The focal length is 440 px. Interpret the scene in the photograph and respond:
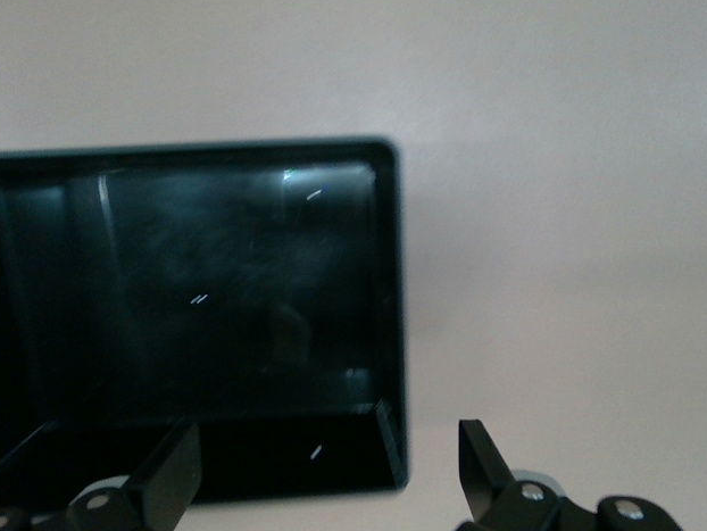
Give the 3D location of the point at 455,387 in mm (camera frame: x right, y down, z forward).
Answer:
(93, 112, 401)

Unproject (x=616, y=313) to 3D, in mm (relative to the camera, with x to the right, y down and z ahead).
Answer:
(238, 43, 393)

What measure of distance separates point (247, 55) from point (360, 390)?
11.58 inches

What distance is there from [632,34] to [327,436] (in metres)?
0.41

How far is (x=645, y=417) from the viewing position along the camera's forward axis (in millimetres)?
415

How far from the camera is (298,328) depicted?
1.255 ft

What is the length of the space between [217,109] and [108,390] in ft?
0.85

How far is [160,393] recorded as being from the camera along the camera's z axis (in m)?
0.39

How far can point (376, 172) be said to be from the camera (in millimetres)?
339

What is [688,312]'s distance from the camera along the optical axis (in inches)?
15.57

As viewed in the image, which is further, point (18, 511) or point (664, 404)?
point (664, 404)

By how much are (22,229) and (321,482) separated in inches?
12.25

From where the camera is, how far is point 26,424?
37.0 cm

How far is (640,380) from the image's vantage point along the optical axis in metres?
0.41

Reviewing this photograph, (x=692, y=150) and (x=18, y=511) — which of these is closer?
(x=18, y=511)

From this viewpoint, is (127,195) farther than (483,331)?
No

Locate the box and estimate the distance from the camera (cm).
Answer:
(219, 301), 37.6 cm

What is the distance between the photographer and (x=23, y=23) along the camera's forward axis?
0.33 meters
